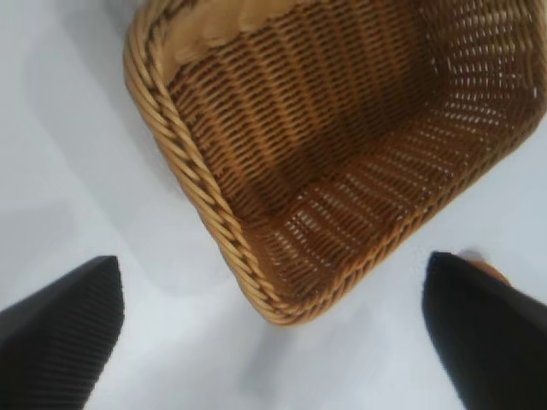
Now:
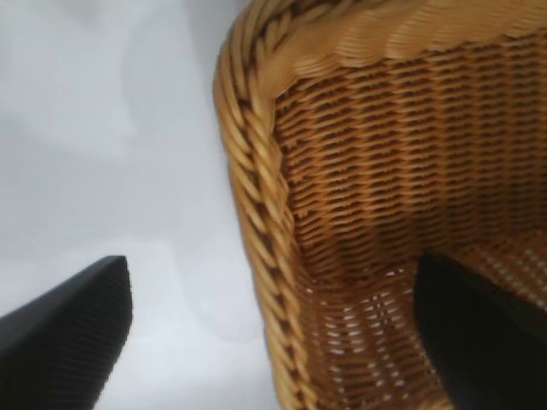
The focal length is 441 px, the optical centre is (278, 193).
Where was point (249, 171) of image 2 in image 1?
[173, 139]
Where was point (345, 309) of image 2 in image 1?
[275, 234]
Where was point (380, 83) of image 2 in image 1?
[244, 53]
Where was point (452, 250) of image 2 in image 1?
[338, 166]
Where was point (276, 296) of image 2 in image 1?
[222, 224]
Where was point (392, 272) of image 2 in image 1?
[300, 196]
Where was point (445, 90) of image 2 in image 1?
[293, 46]
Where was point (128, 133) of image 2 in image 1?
[52, 150]
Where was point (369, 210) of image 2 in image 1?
[268, 154]
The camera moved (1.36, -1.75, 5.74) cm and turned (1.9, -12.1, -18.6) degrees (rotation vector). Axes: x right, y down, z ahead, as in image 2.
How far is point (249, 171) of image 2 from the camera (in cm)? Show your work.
Same point in image 1: (173, 139)
Lens distortion: small
With the camera's turn undone = (173, 139) rotated by (-1.9, 12.1, 18.6) degrees = (286, 140)
Disparity in x = 286 - 249 = 37 px
Pixels from centre = 286 - 278 = 8 px
Depth = (focal length * move right - pixels from centre * move ahead) / disparity = (441 * 1.36 - 8 * 5.74) / 37 = (599.76 - 45.92) / 37 = 553.84 / 37 = 15.0 cm
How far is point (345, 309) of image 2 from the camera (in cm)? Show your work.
Same point in image 1: (275, 234)
Lens distortion: small
With the camera's turn undone = (275, 234) rotated by (-1.9, 12.1, 18.6) degrees = (352, 262)
Disparity in y = 262 - 309 = -47 px
Pixels from centre = 262 - 193 = 69 px
Depth = (focal length * move down - pixels from centre * move ahead) / disparity = (441 * (-1.75) - 69 * 5.74) / (-47) = (-771.75 - 396.06) / (-47) = -1167.81 / (-47) = 24.8 cm
